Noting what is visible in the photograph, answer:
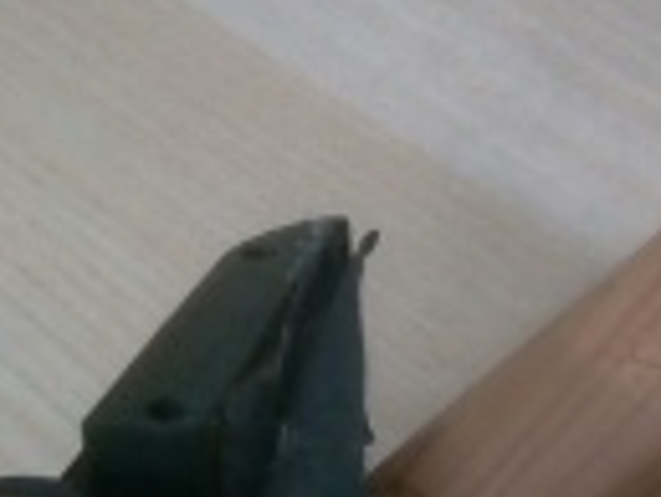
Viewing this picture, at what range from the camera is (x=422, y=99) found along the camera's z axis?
0.133 meters

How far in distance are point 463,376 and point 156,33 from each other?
6.2cm

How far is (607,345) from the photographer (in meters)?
0.094

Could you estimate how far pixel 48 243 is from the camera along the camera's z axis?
14.7 centimetres

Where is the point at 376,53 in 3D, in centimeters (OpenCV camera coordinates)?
(0.6, -2.4, 13.7)

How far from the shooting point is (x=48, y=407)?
14.0 centimetres

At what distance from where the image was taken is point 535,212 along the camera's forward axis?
12.4 cm

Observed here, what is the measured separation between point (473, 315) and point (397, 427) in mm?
15

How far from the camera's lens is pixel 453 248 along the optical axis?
0.127m

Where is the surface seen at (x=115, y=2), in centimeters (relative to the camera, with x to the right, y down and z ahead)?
(-2.7, -3.2, 15.4)

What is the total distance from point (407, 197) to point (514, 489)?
47 mm

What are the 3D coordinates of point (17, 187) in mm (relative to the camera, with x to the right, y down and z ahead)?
(-38, -8, 151)

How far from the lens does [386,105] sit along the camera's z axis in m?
0.135

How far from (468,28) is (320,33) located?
1.9 centimetres

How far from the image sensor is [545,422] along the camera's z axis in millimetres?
92

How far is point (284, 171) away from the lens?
0.137 metres

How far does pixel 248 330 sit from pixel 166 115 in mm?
72
